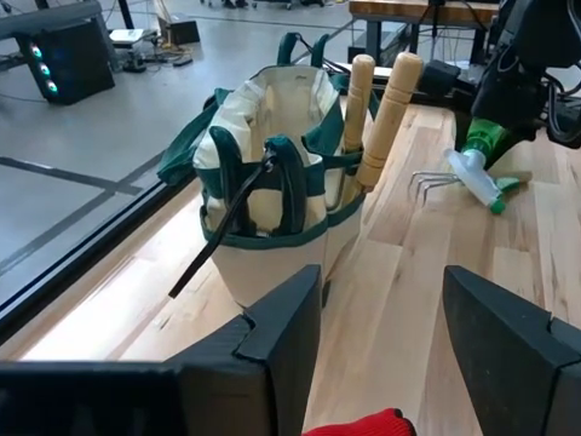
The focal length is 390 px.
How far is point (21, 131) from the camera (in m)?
2.49
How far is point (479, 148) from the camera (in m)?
0.43
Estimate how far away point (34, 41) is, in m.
2.56
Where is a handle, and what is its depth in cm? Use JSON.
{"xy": [408, 67], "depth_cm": 24.4}
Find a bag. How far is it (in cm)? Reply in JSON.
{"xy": [294, 229], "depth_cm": 24.6}
